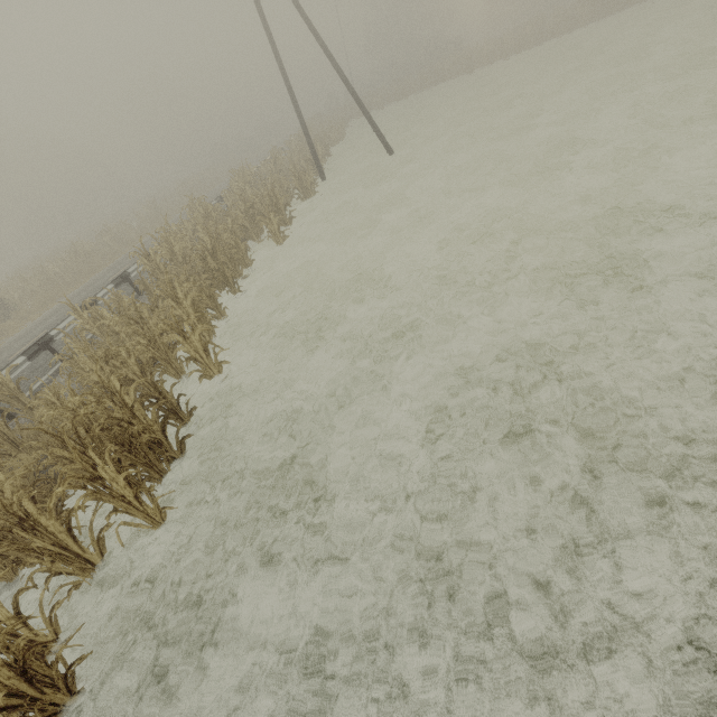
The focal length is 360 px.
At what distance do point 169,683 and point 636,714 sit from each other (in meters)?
3.99

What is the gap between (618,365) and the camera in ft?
14.9

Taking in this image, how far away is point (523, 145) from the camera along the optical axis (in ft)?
41.6

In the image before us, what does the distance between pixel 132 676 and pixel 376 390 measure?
4.33 meters

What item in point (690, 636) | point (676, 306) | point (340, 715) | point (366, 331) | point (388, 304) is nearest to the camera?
point (690, 636)

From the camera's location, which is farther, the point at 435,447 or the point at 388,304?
the point at 388,304

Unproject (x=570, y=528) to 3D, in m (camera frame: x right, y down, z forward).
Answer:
(2.00, 1.60, 3.37)

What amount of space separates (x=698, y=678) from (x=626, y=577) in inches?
25.5

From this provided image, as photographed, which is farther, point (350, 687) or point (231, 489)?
point (231, 489)

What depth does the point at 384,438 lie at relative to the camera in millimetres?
4941

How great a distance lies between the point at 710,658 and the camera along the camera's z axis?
249cm

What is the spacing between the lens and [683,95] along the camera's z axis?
10727 mm

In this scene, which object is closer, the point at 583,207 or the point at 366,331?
the point at 366,331

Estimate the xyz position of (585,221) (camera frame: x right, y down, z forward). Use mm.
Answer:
(4716, -2853, 7453)

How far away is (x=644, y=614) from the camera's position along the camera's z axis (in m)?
2.76

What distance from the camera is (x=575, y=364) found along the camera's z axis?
15.7 ft

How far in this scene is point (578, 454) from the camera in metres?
3.88

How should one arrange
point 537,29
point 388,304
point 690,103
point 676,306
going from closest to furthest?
1. point 676,306
2. point 388,304
3. point 690,103
4. point 537,29

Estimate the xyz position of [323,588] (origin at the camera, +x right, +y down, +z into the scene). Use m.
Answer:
(-0.37, 2.39, 3.72)

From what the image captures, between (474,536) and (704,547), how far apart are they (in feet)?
5.95

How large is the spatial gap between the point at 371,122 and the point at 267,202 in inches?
279
